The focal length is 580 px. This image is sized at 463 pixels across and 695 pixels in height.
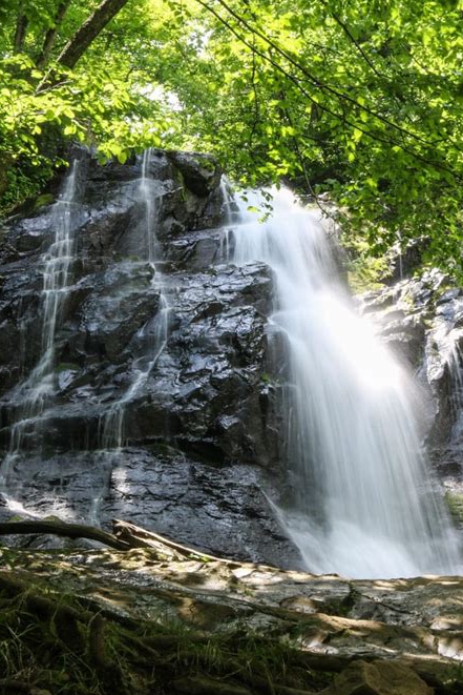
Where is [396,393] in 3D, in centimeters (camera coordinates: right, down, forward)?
(380, 106, 1335)

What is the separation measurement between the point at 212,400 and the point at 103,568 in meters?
6.90

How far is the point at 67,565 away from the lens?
4828mm

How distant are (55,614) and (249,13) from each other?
5914mm

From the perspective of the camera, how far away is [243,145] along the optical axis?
8352 mm

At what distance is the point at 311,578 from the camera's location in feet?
17.7

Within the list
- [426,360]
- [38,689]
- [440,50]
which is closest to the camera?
[38,689]

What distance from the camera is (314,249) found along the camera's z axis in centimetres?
1821

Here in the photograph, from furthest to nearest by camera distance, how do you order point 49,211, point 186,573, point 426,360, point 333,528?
point 49,211, point 426,360, point 333,528, point 186,573

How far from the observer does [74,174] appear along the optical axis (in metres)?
18.2

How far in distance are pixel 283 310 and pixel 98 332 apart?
4.88 m

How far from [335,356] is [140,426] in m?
5.25

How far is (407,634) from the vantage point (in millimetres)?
3509

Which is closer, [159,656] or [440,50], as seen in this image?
[159,656]

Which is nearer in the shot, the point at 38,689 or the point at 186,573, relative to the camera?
the point at 38,689

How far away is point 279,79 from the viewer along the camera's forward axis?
243 inches

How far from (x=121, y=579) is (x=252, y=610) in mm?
1341

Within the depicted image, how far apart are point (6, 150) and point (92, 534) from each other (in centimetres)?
751

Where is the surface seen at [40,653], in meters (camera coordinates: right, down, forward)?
(-0.82, 1.30, 2.47)

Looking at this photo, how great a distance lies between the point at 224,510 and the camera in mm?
9925

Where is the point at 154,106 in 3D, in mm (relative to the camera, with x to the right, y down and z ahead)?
(-3063, -9613, 23403)

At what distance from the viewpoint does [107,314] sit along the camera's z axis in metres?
13.7
